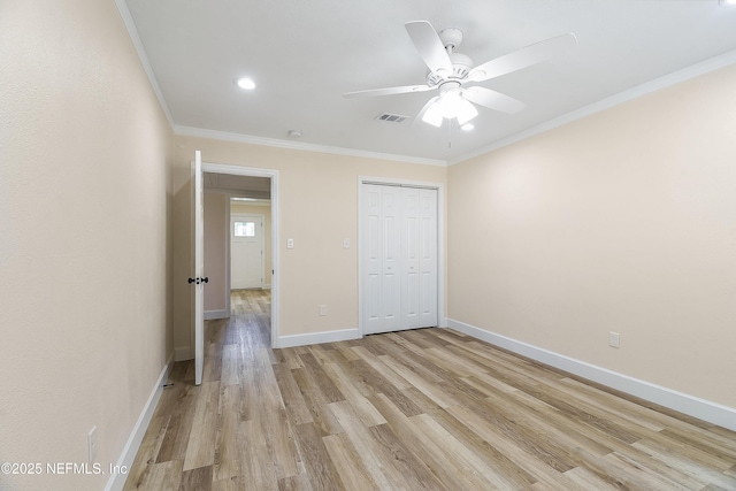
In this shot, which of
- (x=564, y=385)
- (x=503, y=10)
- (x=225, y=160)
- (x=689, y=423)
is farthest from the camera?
(x=225, y=160)

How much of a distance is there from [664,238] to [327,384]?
301 cm

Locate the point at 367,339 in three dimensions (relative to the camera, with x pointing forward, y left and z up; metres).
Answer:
(4.11, 0.01, -1.27)

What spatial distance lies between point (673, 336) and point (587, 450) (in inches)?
48.4

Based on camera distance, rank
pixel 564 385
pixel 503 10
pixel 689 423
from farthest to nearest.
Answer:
pixel 564 385, pixel 689 423, pixel 503 10

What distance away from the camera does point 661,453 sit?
6.04 ft

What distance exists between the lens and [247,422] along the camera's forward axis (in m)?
2.18

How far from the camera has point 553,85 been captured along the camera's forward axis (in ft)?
8.14

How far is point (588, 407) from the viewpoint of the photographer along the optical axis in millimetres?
2365

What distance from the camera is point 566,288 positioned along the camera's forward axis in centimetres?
308

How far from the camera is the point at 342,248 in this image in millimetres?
4109

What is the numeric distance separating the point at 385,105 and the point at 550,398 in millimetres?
2872

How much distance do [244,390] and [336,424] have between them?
1.00 metres

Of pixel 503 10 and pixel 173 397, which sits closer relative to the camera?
pixel 503 10

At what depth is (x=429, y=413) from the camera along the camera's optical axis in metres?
2.30

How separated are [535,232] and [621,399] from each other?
5.50 ft

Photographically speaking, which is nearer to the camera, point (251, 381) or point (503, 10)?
point (503, 10)

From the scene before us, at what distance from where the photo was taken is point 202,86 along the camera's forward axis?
8.18 feet

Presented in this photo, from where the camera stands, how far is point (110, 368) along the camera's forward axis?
148cm

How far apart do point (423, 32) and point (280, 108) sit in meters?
1.86

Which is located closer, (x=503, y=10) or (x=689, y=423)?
(x=503, y=10)

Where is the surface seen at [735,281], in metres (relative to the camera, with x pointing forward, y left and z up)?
(2.07, -2.48, -0.24)

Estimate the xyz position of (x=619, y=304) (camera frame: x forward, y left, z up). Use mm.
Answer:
(2664, -2186, -510)
